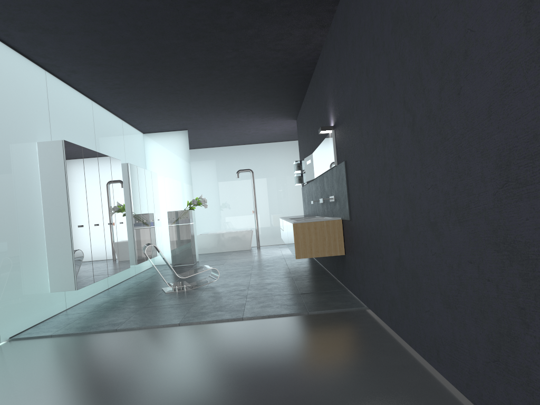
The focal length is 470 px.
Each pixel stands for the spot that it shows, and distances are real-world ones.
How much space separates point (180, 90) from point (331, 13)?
4.02 meters

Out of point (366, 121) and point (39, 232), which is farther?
point (39, 232)

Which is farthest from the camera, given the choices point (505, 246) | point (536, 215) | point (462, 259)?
point (462, 259)

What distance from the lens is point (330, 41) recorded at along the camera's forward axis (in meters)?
6.64

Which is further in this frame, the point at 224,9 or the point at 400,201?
the point at 224,9

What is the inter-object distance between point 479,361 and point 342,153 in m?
4.15

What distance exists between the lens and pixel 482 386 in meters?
2.68

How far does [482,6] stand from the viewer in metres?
2.30

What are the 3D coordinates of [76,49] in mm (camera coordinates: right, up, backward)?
(-2747, 2308, -6626)

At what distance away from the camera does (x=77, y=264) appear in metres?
6.95

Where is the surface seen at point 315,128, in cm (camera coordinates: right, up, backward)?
(89, 167, -928)

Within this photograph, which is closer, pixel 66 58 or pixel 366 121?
pixel 366 121

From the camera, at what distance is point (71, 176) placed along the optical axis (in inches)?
276

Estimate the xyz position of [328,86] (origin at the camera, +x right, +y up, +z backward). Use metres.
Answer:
(0.90, 1.95, -7.21)

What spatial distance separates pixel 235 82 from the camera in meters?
8.94

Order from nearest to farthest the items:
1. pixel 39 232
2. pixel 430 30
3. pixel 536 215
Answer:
1. pixel 536 215
2. pixel 430 30
3. pixel 39 232

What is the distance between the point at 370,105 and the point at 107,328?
4.06 meters

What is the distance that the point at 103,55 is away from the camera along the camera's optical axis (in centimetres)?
695

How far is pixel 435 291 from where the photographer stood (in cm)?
331

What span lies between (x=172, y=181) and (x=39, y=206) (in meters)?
6.63

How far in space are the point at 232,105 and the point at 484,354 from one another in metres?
9.13

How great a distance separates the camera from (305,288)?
7.45m

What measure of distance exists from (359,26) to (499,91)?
2968 millimetres
